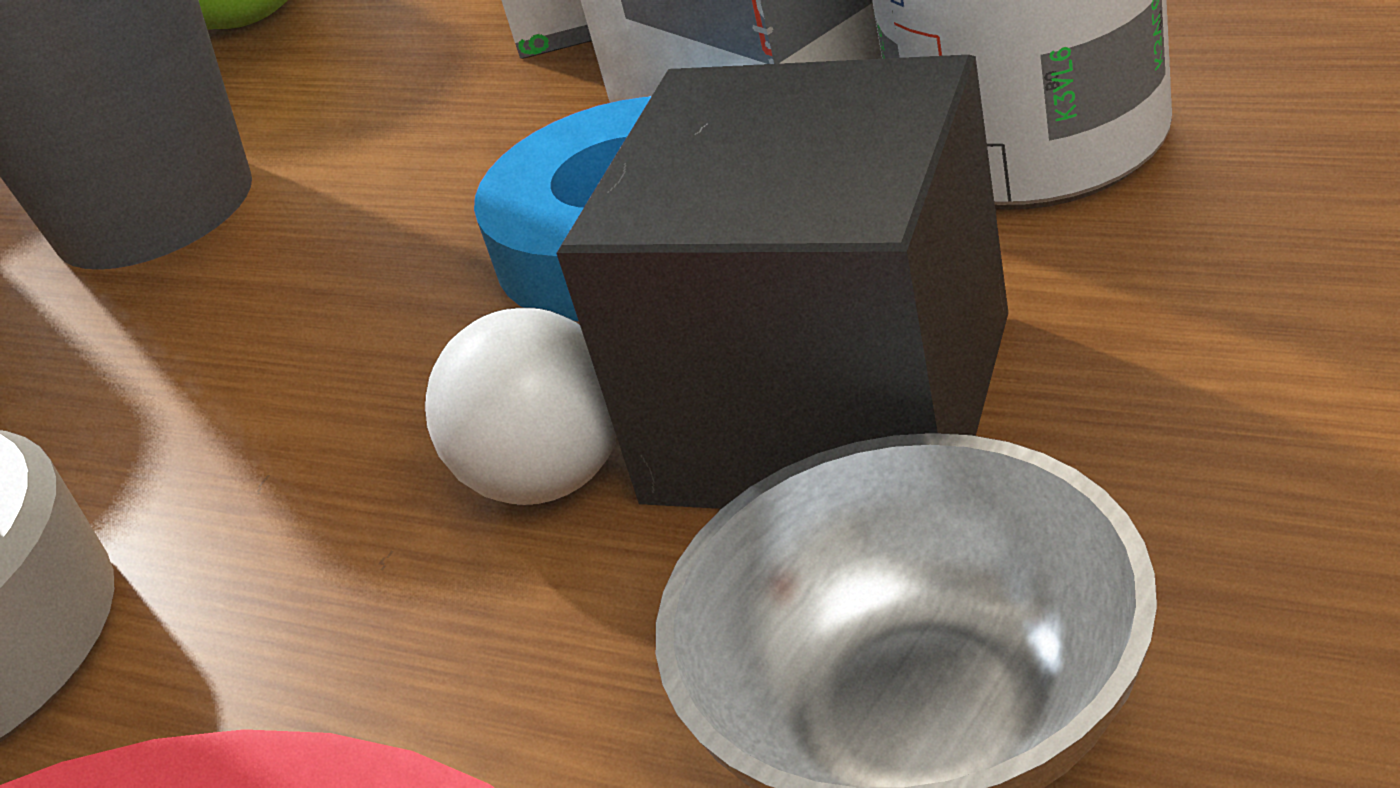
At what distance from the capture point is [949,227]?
0.30m

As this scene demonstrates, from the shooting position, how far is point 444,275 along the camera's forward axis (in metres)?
0.42

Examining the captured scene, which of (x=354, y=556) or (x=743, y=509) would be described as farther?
(x=354, y=556)

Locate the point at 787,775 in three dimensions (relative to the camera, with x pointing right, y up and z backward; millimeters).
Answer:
(13, -55, -239)

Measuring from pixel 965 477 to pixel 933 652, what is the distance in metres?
0.03

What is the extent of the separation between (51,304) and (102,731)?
0.17 metres

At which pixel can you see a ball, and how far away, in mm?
[519, 407], 316 mm

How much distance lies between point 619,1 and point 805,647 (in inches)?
8.26

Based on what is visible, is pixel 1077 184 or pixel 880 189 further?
pixel 1077 184

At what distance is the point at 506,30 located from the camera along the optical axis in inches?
20.74

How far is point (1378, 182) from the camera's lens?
36.5 cm

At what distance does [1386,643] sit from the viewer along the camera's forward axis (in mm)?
269

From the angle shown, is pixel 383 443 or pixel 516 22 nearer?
pixel 383 443

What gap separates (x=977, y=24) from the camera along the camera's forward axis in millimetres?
355

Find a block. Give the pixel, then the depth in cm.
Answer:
(790,268), 28.3 cm

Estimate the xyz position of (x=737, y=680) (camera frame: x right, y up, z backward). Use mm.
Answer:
(6, -48, -277)

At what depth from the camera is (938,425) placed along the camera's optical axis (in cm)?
29.8

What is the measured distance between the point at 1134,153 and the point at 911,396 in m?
0.12

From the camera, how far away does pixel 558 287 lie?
38.6 cm
